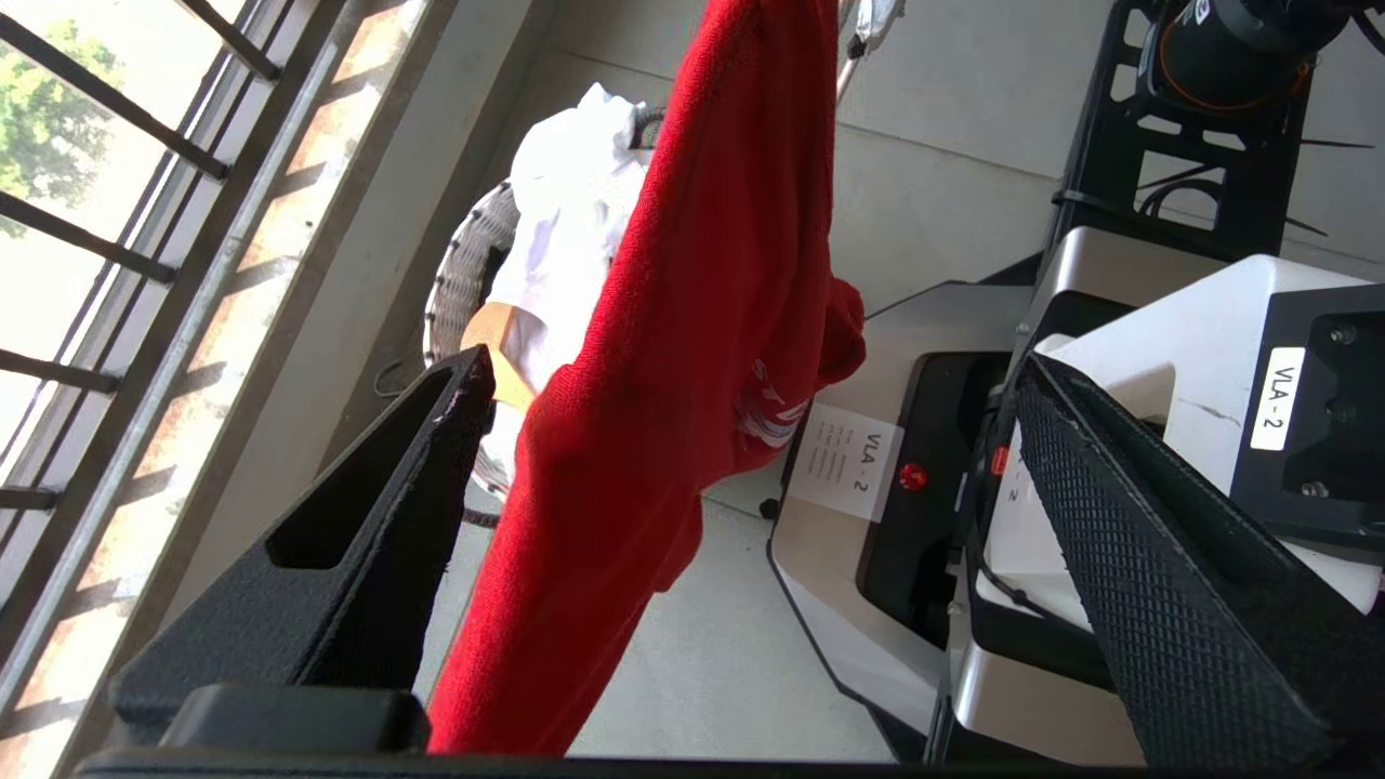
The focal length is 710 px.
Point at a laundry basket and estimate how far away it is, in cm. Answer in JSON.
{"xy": [483, 239], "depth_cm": 74.5}
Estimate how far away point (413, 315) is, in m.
1.059
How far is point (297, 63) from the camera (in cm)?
80.5
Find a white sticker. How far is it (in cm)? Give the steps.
Pixel: (1285, 355)
Endpoints: (1265, 450), (1288, 347)
Size in pixels = √((1288 − 1265)² + (450 − 347)²) = 106 px
Actual size ≈ 4.1 cm
Depth = focal length × actual size ÷ size in pixels = 710 × 4.1 ÷ 106 = 27.5 cm
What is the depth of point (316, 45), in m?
0.820
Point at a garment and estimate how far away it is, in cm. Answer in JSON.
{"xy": [579, 166], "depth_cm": 69.0}
